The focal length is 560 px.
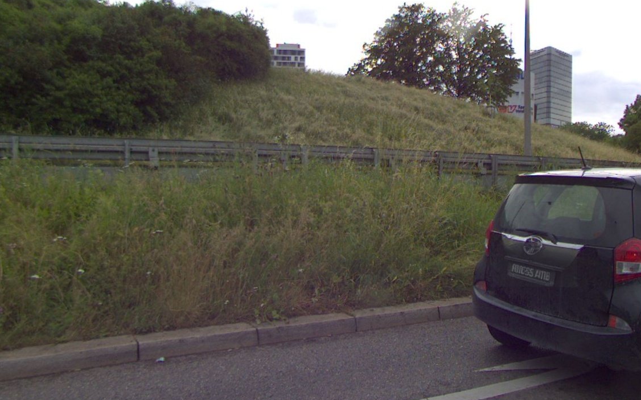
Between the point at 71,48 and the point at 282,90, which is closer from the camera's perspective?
the point at 71,48

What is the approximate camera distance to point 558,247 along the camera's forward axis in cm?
403

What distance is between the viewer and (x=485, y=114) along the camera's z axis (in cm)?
3924

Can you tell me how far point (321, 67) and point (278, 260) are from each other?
36.9 m

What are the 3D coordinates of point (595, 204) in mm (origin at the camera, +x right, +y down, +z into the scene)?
(1931, 30, 3902)

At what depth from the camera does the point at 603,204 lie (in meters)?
3.85

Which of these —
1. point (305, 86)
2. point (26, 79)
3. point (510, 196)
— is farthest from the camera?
point (305, 86)

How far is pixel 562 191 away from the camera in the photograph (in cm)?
410

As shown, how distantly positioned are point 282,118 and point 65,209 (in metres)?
22.0

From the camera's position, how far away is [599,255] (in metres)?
3.77

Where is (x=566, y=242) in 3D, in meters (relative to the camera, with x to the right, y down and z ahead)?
(1.76, 0.29, 3.97)

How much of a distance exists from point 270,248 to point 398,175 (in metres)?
3.82

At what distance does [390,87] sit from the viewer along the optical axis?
39579mm

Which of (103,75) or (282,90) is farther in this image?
(282,90)

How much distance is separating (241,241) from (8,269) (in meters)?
2.10

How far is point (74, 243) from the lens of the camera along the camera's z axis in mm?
5527

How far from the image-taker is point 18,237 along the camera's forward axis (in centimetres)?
498

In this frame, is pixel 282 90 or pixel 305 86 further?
pixel 305 86

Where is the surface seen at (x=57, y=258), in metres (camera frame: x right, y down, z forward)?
(-2.51, 0.53, 5.42)

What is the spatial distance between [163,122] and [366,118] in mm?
11185

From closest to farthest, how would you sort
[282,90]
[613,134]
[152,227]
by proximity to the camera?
1. [152,227]
2. [282,90]
3. [613,134]

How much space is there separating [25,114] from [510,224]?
2180 cm

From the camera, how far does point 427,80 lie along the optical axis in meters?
55.0
